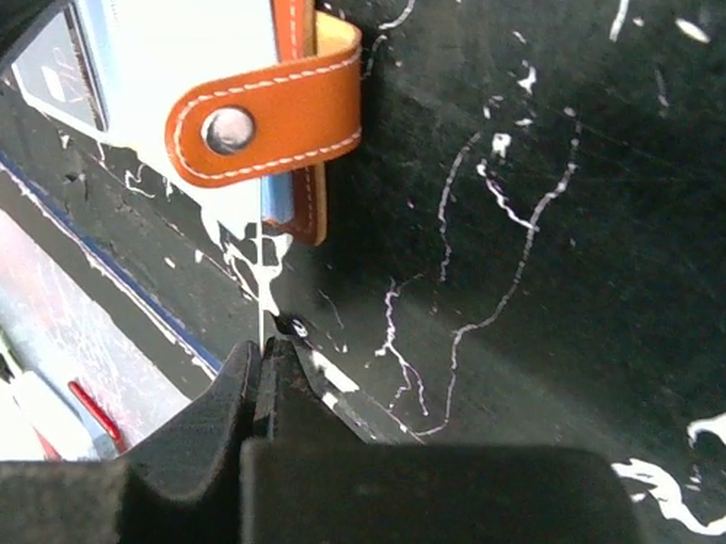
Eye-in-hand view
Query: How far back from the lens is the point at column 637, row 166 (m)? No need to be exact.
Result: Its depth is about 0.11 m.
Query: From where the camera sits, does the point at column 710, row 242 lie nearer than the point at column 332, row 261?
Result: yes
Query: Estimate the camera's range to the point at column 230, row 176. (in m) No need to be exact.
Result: Maybe 0.12 m.
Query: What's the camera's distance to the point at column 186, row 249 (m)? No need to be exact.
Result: 0.24 m, roughly.
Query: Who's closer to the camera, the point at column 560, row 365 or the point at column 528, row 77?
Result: The point at column 528, row 77 is in front.
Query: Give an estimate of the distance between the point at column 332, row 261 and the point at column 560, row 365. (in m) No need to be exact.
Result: approx 0.07 m
